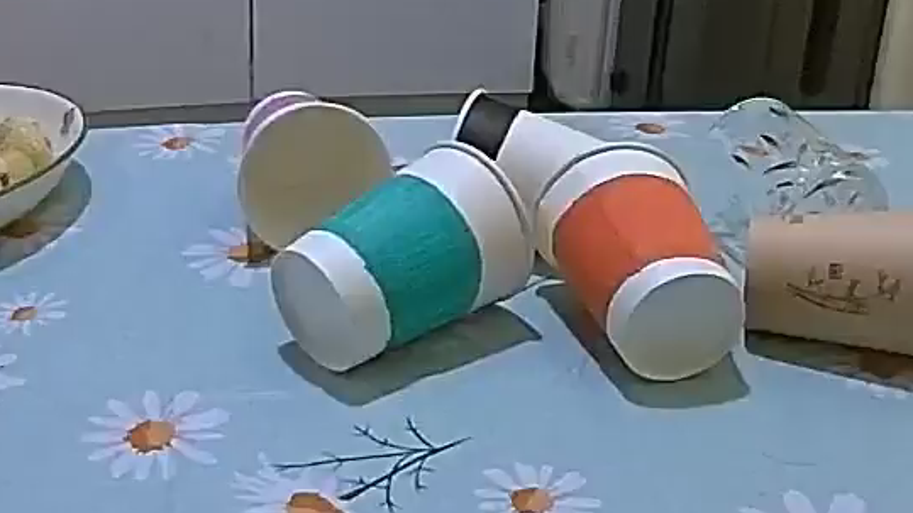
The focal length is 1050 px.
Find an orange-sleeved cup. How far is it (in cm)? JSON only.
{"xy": [641, 259], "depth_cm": 41.3}
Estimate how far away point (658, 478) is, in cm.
37.4
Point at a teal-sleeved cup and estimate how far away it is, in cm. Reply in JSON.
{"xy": [400, 251], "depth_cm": 40.2}
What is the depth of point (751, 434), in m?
0.403
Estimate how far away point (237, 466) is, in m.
0.352
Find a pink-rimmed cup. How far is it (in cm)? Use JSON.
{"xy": [310, 158], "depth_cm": 47.7}
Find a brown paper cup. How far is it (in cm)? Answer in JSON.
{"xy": [849, 281], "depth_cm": 43.4}
